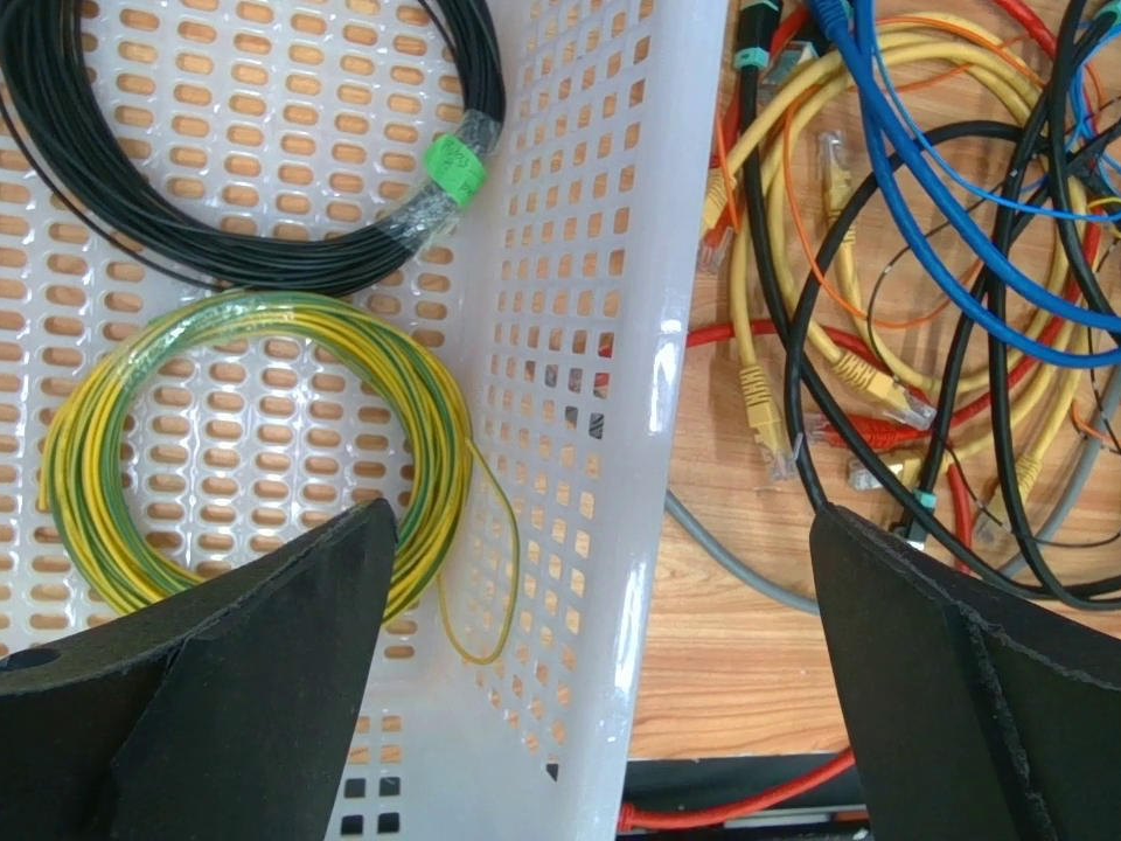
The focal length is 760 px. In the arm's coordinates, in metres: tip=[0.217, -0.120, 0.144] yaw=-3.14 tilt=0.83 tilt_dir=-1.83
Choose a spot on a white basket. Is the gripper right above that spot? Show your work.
White basket: pixel (282, 109)
Going straight down, the gripper lands at: (531, 470)
Error right in the image ≈ -0.073 m
Error up in the image ≈ 0.112 m
Image right, in the arm's axes = (cos(yaw), sin(yaw)) = (cos(-3.14), sin(-3.14)) = (-1.000, -0.002)
Image up, in the arm's axes = (-sin(yaw), cos(yaw)) = (0.002, -1.000)
Move = error right × image right + error up × image up = -0.073 × (-1.000, -0.002) + 0.112 × (0.002, -1.000) = (0.073, -0.112) m
Target = tip + move = (0.217, -0.120) + (0.073, -0.112) = (0.290, -0.232) m
Length of the move = √(0.073² + (-0.112)²) = 0.134 m
Lined up (within 0.02 m)? 0.134 ≥ 0.02, so no
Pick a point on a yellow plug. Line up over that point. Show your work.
Yellow plug: pixel (764, 416)
Going straight down, the gripper lands at: (531, 470)
Error right in the image ≈ 0.094 m
Error up in the image ≈ 0.013 m
Image right, in the arm's axes = (cos(yaw), sin(yaw)) = (cos(-3.14), sin(-3.14)) = (-1.000, -0.002)
Image up, in the arm's axes = (-sin(yaw), cos(yaw)) = (0.002, -1.000)
Move = error right × image right + error up × image up = 0.094 × (-1.000, -0.002) + 0.013 × (0.002, -1.000) = (-0.094, -0.013) m
Target = tip + move = (0.217, -0.120) + (-0.094, -0.013) = (0.123, -0.133) m
Length of the move = √((-0.094)² + (-0.013)²) = 0.095 m
Lined up already (within 0.02 m)? 0.095 ≥ 0.02, so no
